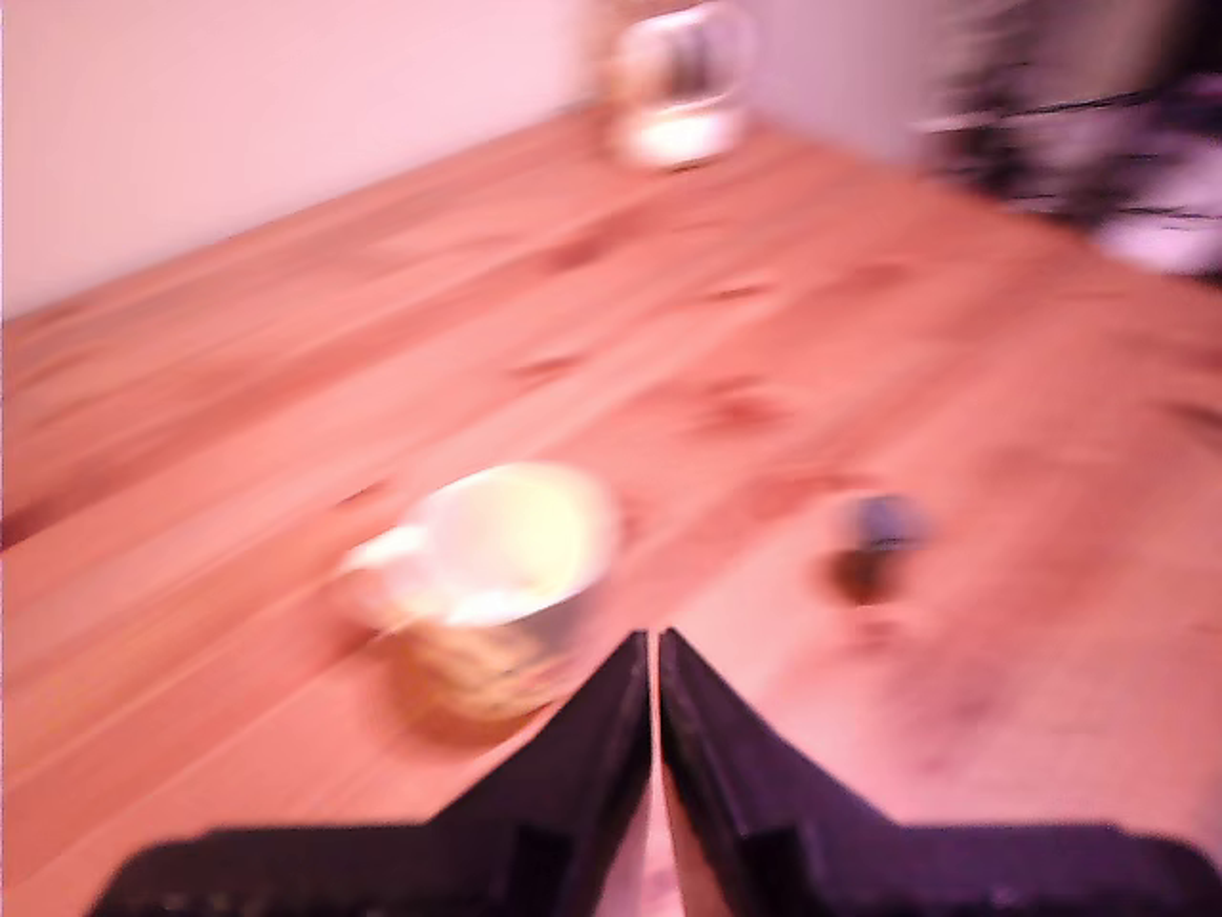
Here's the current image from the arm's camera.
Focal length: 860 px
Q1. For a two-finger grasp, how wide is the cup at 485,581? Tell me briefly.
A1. About 13.5cm.

